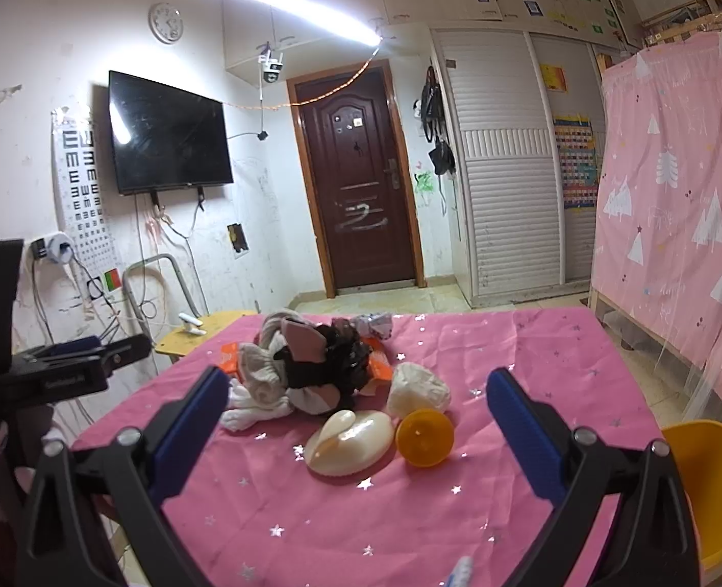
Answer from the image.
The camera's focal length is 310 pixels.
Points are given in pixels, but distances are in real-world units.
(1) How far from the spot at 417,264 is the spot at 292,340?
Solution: 8.3 ft
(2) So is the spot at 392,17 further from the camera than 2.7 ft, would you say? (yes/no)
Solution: Yes
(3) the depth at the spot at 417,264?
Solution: 9.0 ft
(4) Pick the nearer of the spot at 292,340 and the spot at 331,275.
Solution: The spot at 292,340
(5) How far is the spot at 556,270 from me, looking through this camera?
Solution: 6.6 ft
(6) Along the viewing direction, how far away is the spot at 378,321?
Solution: 1.2 ft
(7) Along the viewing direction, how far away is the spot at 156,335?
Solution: 3.6 ft
